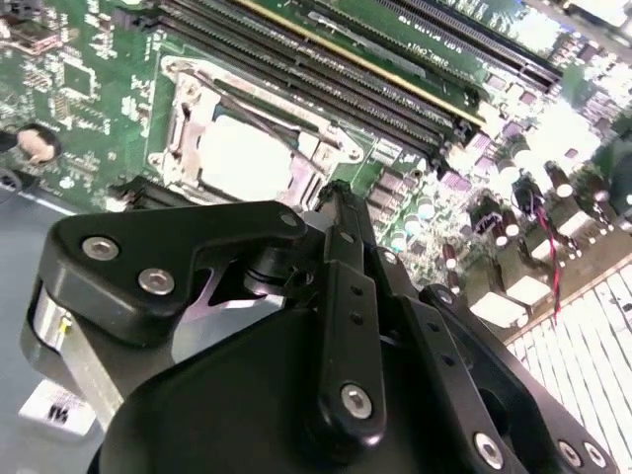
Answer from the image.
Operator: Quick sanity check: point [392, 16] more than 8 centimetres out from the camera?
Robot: yes
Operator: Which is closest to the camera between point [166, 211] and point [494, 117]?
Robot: point [166, 211]
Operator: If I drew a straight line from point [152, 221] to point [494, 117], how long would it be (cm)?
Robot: 12.8
